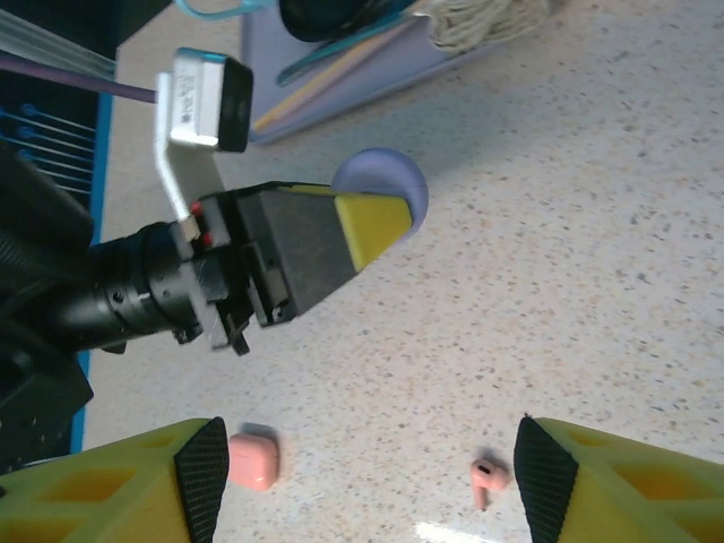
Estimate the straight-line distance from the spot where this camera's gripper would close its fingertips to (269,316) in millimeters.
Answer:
124

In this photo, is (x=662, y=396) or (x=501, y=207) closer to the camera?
(x=662, y=396)

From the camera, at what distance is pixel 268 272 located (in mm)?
199

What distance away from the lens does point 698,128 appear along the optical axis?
0.226 meters

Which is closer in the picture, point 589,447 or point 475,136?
point 589,447

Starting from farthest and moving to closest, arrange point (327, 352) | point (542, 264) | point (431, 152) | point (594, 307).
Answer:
point (327, 352) → point (431, 152) → point (542, 264) → point (594, 307)

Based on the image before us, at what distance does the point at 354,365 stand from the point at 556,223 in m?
0.180

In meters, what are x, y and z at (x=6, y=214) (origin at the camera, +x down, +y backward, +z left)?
(-0.026, -0.182, 0.148)

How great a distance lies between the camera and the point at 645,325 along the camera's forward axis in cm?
23.2

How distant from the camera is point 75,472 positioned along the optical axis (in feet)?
0.228

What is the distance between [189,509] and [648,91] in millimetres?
289

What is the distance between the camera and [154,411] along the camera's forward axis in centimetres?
52.9

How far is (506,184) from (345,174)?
124mm

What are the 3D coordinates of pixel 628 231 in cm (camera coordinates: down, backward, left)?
(-2.5, -24.1, -14.6)

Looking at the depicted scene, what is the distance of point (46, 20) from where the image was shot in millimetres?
661

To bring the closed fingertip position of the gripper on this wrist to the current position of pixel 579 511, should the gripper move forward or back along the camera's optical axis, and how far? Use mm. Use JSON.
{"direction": "back", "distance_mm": 27}

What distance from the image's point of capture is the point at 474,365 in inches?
11.35

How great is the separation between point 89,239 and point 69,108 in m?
0.677

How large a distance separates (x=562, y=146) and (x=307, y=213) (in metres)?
0.173

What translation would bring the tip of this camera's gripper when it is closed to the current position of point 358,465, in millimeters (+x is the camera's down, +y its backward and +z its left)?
(110, -244, 6)

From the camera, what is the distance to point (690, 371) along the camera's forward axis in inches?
8.59

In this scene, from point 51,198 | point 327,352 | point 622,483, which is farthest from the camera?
point 327,352

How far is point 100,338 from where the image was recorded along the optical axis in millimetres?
229

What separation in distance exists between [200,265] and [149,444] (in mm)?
117

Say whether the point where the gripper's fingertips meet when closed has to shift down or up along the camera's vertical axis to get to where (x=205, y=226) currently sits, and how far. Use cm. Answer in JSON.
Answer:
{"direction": "up", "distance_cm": 5.6}

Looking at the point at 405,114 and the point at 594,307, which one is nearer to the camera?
the point at 594,307

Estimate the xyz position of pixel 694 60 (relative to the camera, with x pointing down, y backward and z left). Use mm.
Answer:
(-113, -231, -174)
